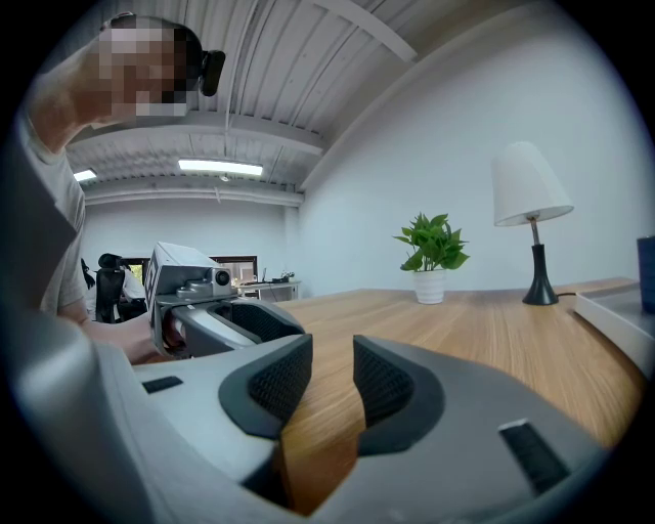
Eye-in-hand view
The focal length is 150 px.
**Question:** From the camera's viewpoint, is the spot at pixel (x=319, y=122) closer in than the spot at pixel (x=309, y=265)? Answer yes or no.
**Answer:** yes

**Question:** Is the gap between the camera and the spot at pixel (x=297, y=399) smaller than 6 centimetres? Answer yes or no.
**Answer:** no

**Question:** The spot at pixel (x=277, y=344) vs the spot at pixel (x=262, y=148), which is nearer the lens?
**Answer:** the spot at pixel (x=277, y=344)

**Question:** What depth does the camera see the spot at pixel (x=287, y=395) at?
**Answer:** approximately 7 centimetres

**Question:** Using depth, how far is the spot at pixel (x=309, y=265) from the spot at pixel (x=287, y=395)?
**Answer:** approximately 259 centimetres

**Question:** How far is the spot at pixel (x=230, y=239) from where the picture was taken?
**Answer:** approximately 271 centimetres

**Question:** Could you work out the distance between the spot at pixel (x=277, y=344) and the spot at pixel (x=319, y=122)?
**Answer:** approximately 263 centimetres

